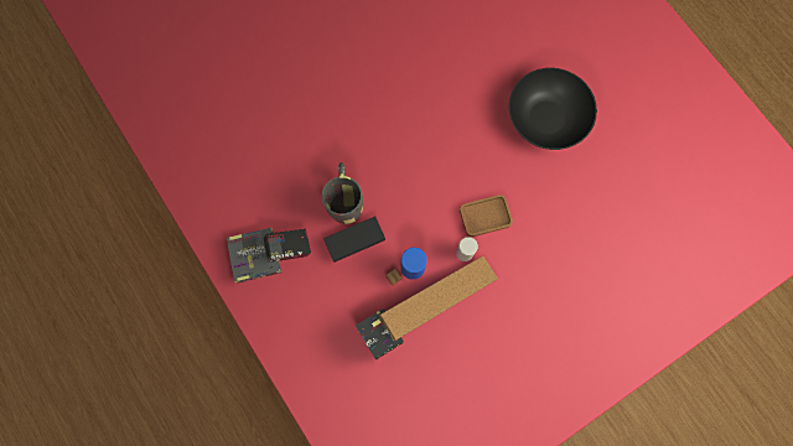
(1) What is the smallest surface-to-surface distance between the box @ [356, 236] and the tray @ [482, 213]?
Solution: 0.148 m
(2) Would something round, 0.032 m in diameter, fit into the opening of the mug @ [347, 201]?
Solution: Yes
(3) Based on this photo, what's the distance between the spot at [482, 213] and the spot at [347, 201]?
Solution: 0.255 m
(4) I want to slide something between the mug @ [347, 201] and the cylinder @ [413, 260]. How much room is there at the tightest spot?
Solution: 0.112 m
